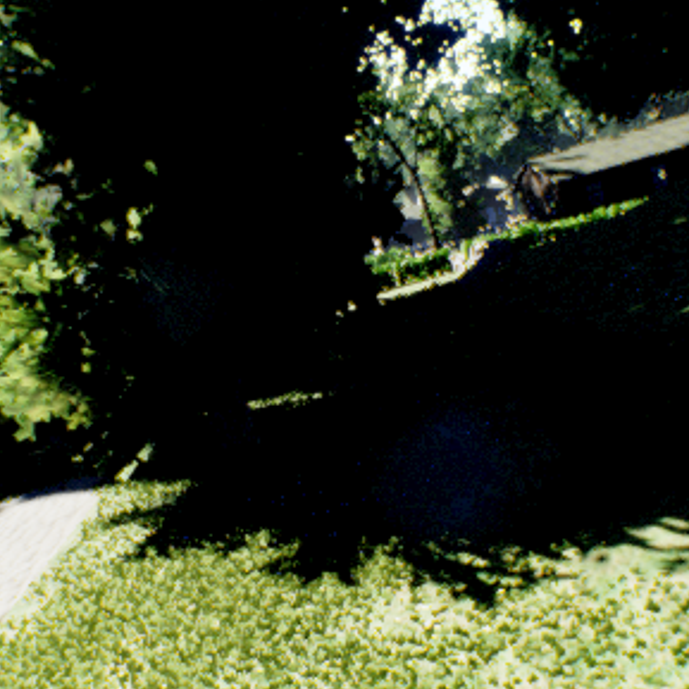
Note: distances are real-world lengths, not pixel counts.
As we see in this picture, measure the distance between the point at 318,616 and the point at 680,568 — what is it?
4.48 m

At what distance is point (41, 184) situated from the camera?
15.1 meters

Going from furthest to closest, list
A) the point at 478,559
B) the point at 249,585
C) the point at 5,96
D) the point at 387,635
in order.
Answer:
1. the point at 5,96
2. the point at 249,585
3. the point at 478,559
4. the point at 387,635

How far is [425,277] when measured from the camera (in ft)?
198

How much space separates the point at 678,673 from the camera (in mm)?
7135

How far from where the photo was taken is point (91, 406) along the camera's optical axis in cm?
1755

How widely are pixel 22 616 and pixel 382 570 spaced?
6.42 m

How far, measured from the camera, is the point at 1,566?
1569 cm

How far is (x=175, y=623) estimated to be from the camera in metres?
10.7

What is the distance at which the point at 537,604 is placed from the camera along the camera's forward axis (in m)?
8.91

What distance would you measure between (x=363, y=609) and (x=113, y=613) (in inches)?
172

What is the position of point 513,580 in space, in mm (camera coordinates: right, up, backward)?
(2112, -3012, -9685)

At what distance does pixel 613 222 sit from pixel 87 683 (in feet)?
107

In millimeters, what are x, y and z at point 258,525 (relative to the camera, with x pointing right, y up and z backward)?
(-1635, -3416, -14028)

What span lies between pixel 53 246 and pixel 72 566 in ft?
21.3

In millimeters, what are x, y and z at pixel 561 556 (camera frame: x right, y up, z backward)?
(2771, -2769, -9941)

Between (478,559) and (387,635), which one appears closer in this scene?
(387,635)

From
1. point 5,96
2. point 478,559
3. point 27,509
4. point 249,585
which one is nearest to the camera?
point 478,559

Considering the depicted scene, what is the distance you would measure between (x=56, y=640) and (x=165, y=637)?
206 centimetres

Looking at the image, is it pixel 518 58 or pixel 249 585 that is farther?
pixel 518 58

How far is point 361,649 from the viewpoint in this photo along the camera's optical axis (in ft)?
29.1

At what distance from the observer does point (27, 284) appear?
13.3m

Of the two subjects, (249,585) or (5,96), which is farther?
(5,96)
